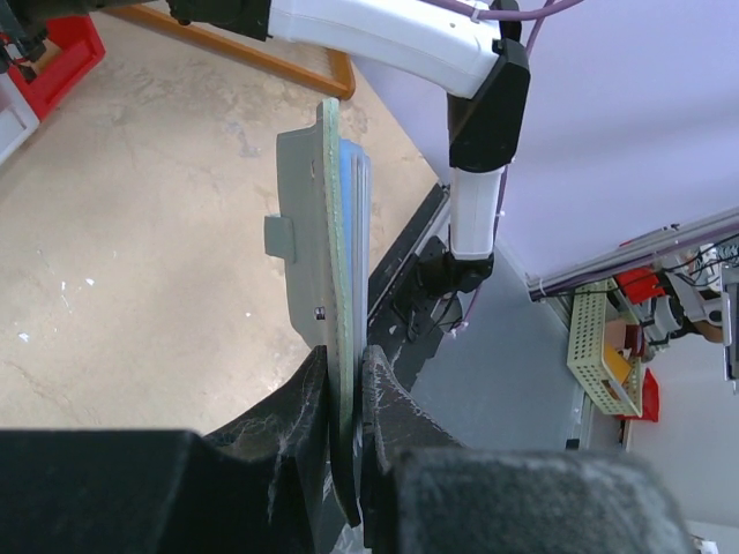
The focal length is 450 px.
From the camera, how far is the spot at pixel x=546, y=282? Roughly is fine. roughly 100 cm
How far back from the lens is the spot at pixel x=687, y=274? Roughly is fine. roughly 85 cm
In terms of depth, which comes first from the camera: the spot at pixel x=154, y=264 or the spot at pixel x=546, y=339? the spot at pixel x=154, y=264
